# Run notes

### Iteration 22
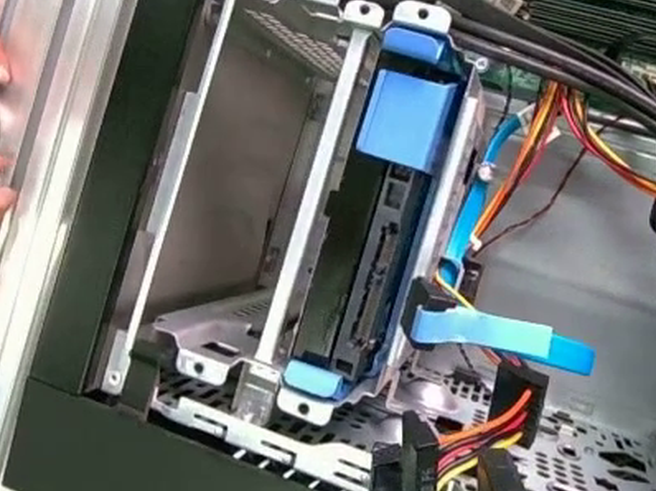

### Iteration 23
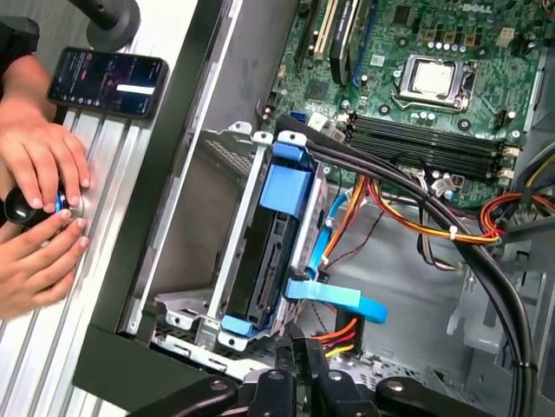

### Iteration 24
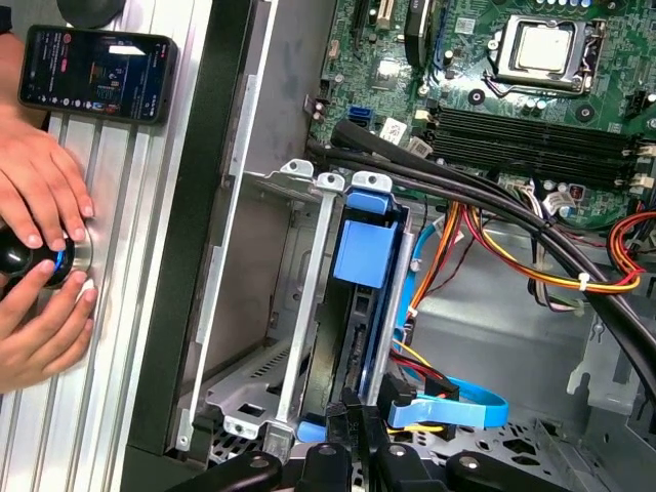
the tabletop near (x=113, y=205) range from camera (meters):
0.388
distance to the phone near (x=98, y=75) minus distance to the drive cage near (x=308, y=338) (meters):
0.187
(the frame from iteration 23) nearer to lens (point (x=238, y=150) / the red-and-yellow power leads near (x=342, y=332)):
red-and-yellow power leads near (x=342, y=332)
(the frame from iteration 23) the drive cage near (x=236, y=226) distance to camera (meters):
0.209
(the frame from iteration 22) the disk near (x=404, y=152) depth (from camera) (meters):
0.193
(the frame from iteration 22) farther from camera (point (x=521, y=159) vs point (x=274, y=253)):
point (x=274, y=253)
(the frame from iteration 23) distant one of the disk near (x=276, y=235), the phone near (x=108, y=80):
phone
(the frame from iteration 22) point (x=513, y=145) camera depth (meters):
0.302
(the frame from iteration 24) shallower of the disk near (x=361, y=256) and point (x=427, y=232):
disk near (x=361, y=256)
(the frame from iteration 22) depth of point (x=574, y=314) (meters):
0.329
